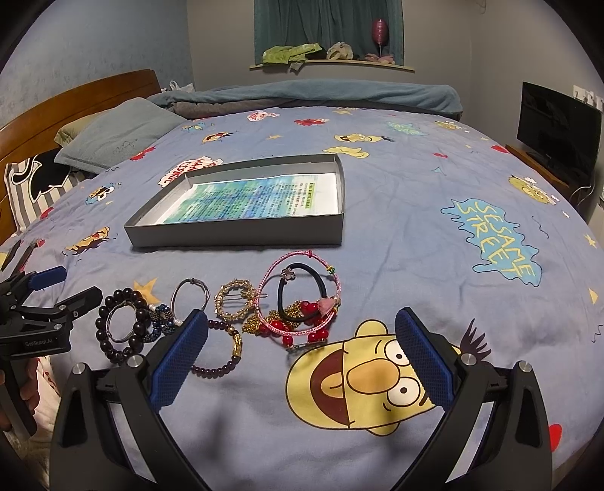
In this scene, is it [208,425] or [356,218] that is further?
[356,218]

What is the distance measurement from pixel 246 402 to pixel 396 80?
252.8cm

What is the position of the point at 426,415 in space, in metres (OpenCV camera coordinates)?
(0.085, 0.112, 0.108)

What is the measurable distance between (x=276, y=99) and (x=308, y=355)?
4.051 ft

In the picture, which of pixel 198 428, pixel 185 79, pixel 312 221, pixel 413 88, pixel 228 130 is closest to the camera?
pixel 198 428

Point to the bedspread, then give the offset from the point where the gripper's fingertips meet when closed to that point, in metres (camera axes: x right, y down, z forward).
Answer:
(415, 181), offset (0.189, -0.144, 0.205)

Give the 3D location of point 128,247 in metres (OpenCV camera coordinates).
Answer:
(-0.257, 0.000, 0.283)

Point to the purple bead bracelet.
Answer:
(223, 359)

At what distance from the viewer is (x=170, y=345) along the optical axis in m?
0.074

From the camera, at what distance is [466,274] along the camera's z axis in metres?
0.188

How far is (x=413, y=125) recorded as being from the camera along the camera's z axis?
2.212 ft

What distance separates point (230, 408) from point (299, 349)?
7.0 centimetres

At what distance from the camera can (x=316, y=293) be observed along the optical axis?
188mm

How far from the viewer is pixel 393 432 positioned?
0.105 metres

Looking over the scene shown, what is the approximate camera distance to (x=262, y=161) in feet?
1.230

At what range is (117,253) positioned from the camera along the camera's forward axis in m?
0.264

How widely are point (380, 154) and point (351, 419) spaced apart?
471 mm

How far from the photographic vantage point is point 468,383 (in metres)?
0.049

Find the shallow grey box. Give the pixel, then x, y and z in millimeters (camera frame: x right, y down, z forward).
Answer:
(242, 234), at (-59, -14, 237)

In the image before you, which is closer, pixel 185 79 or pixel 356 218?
pixel 356 218
